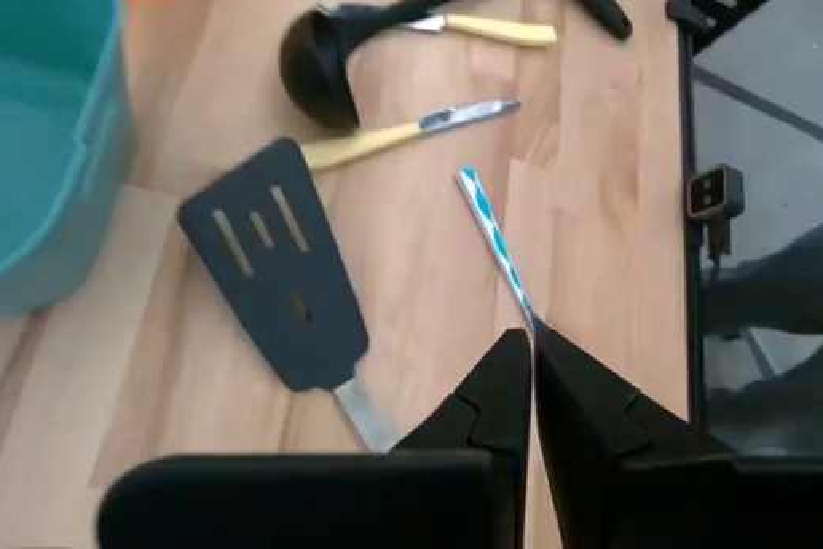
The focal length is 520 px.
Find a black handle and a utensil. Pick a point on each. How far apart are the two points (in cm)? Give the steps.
Black handle: pixel (600, 5), depth ≈ 52.5 cm
Utensil: pixel (252, 219), depth ≈ 31.5 cm
Difference across the image ≈ 35.2 cm
Depth difference = 52.5 - 31.5 = 21.0 cm
Straight-line distance = sqrt(difference across the image^2 + depth difference^2) = sqrt(35.2^2 + 21.0^2) = 41.0 cm
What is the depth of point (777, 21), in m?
2.268
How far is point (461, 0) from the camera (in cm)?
47.1
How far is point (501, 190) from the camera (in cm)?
43.7
